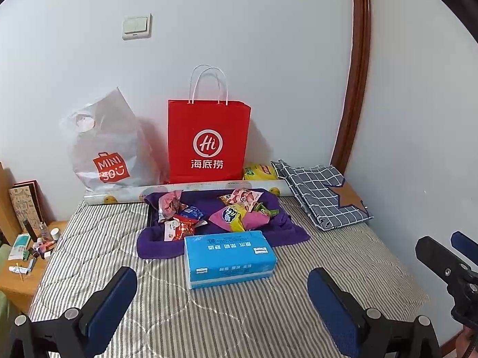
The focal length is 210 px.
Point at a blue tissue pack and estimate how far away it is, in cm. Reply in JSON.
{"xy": [228, 257], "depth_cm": 35.0}
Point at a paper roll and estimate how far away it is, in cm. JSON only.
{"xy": [130, 194], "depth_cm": 54.9}
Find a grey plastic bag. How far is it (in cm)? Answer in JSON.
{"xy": [106, 150], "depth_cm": 48.1}
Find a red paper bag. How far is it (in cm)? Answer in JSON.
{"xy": [209, 143], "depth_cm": 58.5}
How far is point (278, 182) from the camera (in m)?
0.667
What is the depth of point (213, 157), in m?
0.611
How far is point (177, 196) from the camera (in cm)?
51.1
